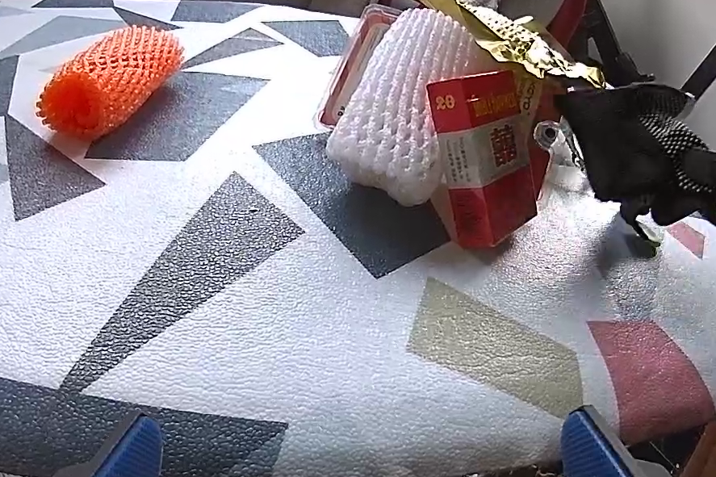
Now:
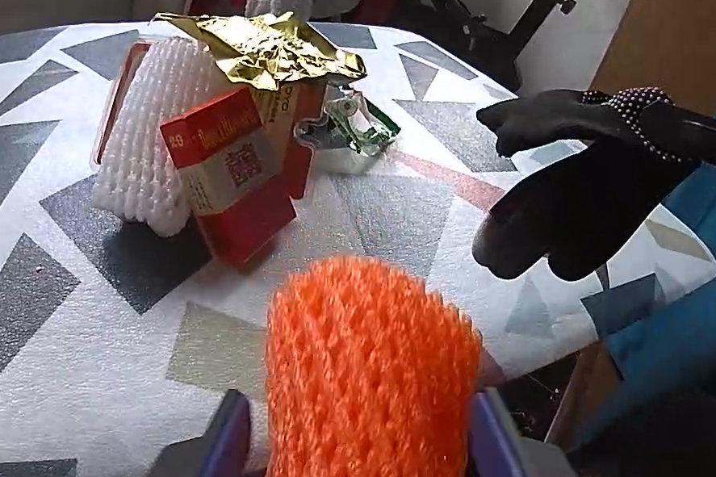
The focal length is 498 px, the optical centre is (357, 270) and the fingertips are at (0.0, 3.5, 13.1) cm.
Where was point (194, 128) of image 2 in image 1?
[468, 92]
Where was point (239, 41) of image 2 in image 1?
[497, 26]
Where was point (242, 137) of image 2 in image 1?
[505, 117]
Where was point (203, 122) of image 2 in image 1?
[475, 89]
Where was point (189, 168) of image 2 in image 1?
[454, 133]
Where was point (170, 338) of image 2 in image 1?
[411, 310]
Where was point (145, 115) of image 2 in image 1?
[402, 75]
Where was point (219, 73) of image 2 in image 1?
[480, 51]
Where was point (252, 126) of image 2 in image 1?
[513, 109]
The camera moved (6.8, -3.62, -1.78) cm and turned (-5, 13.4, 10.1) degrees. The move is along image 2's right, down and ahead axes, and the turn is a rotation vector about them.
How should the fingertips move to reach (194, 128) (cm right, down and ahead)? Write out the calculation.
In image 1: (468, 92)
Lens distortion: too large to triangulate
Estimated depth ≈ 24.0 cm
Right of the camera ≈ -8.4 cm
Down from the camera ≈ -7.3 cm
From the fingertips = (right, down, depth) - fingertips = (-8.4, -7.3, 24.0) - (0.0, 3.5, 13.1) = (-8.4, -10.8, 10.9) cm
Between the fingers? no
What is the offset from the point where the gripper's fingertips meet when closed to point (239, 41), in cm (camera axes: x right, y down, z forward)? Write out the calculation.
In image 1: (497, 26)
Lens distortion: too large to triangulate
Estimated depth ≈ 28.9 cm
Right of the camera ≈ -7.6 cm
Down from the camera ≈ -14.7 cm
From the fingertips = (right, down, depth) - fingertips = (-7.6, -14.7, 28.9) - (0.0, 3.5, 13.1) = (-7.6, -18.2, 15.8) cm
Between the fingers? no
